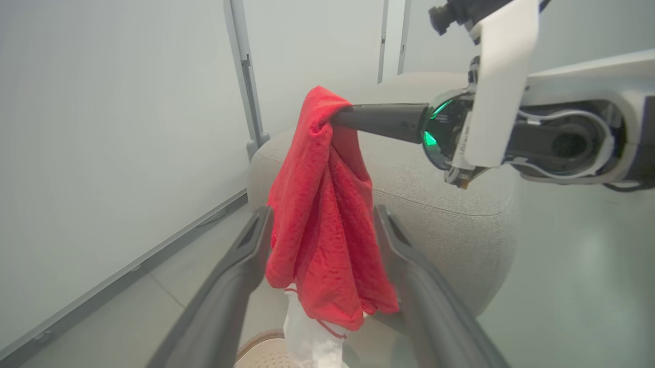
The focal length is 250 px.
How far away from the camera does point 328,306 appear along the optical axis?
0.24m

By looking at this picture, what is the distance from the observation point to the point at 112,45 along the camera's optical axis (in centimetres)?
49.0

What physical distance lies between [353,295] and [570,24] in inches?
62.00

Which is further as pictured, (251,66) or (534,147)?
(251,66)

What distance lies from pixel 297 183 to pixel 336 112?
6.2 cm

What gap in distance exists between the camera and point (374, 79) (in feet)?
5.02

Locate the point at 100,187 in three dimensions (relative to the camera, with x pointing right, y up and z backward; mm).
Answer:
(-516, 17, -546)

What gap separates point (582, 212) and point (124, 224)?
1.48m

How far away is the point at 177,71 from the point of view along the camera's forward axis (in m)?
0.62

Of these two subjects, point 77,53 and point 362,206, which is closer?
point 362,206

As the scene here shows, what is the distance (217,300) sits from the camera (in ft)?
0.21

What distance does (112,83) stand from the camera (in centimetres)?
51.2

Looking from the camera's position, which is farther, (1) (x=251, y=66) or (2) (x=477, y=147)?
(1) (x=251, y=66)

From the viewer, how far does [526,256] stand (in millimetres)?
731

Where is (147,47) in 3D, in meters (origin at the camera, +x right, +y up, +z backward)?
(-0.410, 0.338, -0.546)

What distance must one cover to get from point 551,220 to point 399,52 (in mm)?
1159

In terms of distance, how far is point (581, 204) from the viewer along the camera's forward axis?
916 millimetres
